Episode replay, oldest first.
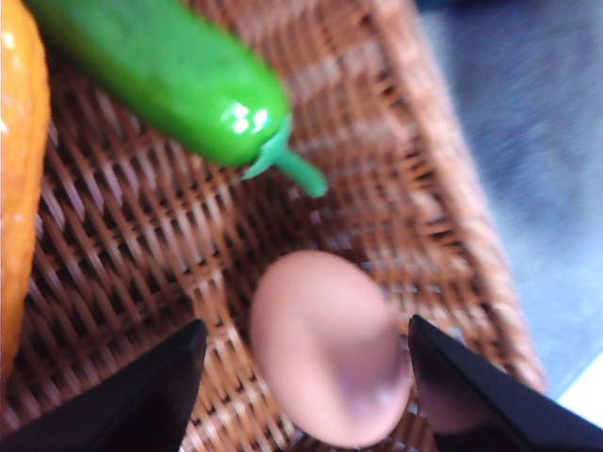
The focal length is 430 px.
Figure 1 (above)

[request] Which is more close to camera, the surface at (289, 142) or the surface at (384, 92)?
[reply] the surface at (384, 92)
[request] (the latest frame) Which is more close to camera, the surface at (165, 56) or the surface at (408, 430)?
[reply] the surface at (165, 56)
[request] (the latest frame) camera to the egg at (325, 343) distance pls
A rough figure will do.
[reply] approx. 12 cm
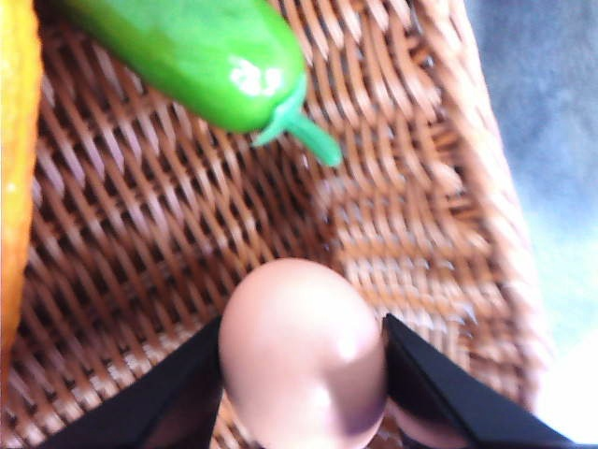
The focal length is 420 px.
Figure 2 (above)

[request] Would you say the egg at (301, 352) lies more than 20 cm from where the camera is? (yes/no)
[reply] no
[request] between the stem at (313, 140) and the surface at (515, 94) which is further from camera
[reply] the surface at (515, 94)
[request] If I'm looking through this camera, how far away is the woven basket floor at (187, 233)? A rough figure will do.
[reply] approx. 13 cm
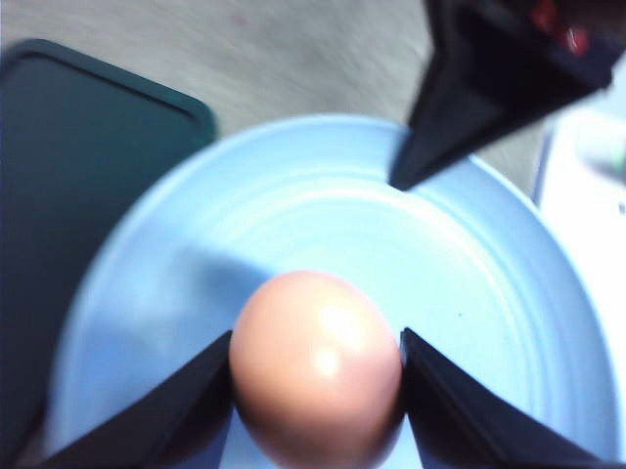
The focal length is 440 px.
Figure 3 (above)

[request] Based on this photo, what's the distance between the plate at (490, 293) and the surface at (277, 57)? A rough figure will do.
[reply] approx. 24 cm
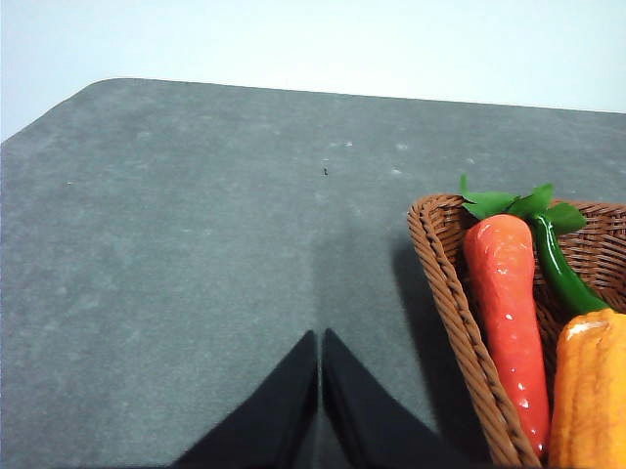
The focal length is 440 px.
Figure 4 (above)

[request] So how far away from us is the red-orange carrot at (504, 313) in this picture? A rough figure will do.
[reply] approx. 24 cm
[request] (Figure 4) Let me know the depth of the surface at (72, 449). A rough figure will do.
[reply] approx. 21 cm
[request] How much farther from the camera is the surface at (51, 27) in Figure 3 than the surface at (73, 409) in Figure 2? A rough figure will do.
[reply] 21 cm
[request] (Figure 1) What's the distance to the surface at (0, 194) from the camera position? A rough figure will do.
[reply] approx. 8 cm
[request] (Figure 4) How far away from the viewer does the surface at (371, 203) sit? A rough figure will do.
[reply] approx. 43 cm
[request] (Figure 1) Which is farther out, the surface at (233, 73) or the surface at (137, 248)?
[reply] the surface at (137, 248)
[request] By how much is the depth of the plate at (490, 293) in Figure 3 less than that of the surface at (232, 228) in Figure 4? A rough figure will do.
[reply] 17 cm
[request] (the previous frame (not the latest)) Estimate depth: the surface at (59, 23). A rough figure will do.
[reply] approx. 33 cm
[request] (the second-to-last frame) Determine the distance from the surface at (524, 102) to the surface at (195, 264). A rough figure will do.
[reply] approx. 15 cm
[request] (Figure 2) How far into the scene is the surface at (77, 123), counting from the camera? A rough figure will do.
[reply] approx. 11 cm
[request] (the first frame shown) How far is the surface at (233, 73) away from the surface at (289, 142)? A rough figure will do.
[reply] approx. 4 cm
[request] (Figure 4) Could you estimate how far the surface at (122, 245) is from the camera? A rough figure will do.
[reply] approx. 35 cm
